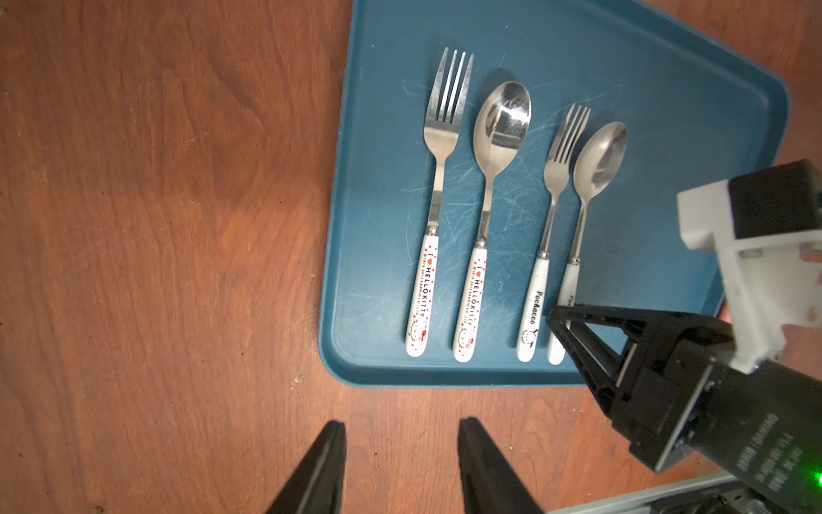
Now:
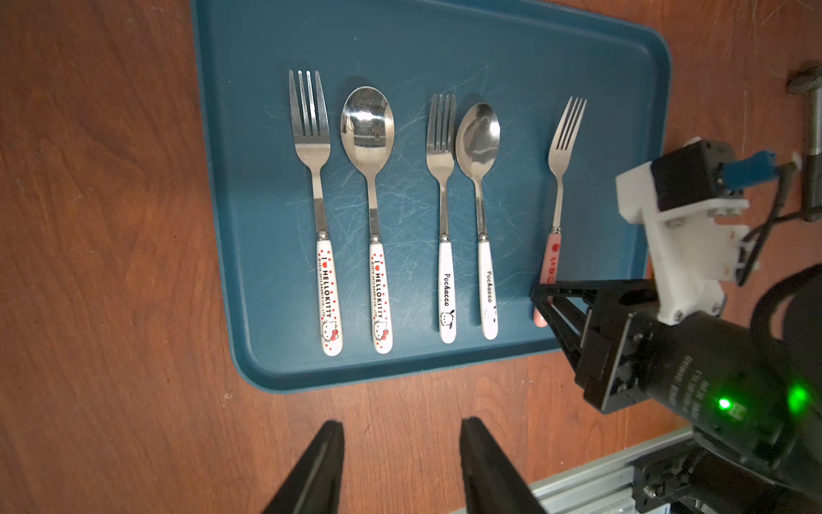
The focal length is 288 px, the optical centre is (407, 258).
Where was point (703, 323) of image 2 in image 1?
moved
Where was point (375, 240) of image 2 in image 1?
[481, 245]
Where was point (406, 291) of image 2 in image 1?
[493, 302]
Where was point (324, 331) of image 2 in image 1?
[413, 330]
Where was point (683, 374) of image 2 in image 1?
moved
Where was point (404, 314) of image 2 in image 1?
[486, 324]
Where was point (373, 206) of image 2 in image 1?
[486, 208]
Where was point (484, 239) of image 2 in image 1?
[575, 262]
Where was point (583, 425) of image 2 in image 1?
[617, 460]
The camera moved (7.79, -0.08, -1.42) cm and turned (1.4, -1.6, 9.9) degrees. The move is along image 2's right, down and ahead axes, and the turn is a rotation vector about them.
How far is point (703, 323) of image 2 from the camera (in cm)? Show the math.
Same point in image 1: it moved, so can't triangulate
Depth by eye ≈ 16.4 cm
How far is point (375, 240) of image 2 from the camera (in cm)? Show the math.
Same point in image 1: (481, 245)
Lens distortion: small
With the camera's turn undone = (481, 245) rotated by (-1.4, 1.6, -9.9) degrees = (487, 239)
Shift in x = 487 - 375 = 112 px
Pixels from centre = 487 - 407 = 80 px
Depth = (focal length × move right - pixels from centre × move ahead) / shift = (288 × 7.79 - 80 × (-1.42)) / 112 = (2243.52 - (-113.6)) / 112 = 2357.12 / 112 = 21.0 cm
